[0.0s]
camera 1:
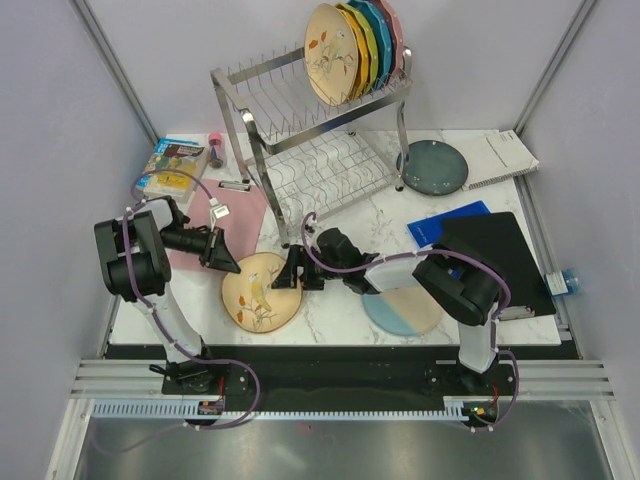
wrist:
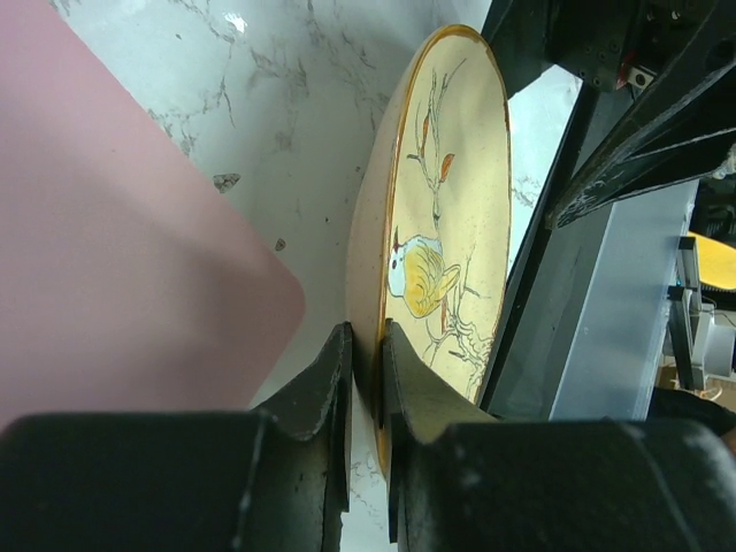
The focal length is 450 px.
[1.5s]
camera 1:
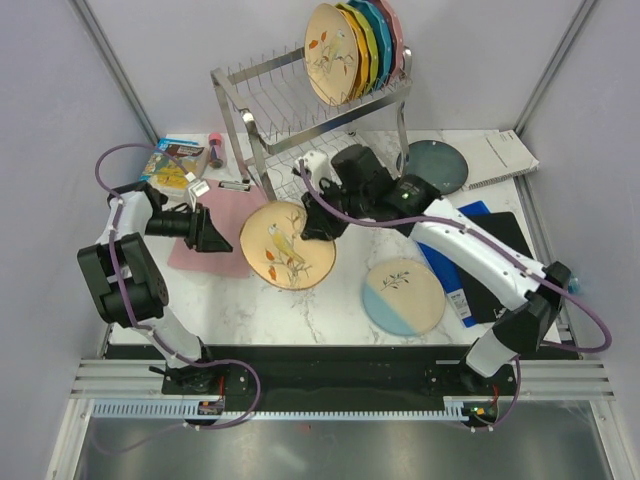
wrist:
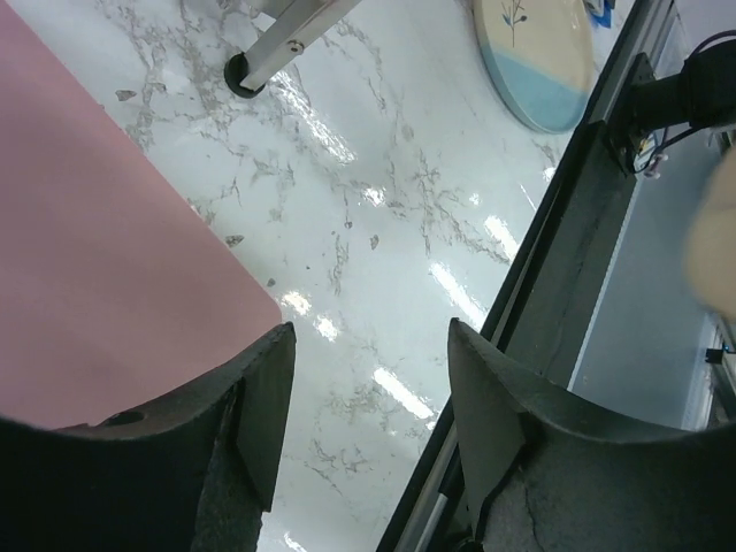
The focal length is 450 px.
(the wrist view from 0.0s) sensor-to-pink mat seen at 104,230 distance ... 13 centimetres
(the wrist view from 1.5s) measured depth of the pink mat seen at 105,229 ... 21 centimetres
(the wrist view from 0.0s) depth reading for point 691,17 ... 18 centimetres
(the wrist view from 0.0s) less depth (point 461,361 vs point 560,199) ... point 560,199
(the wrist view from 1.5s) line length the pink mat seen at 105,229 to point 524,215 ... 37 centimetres
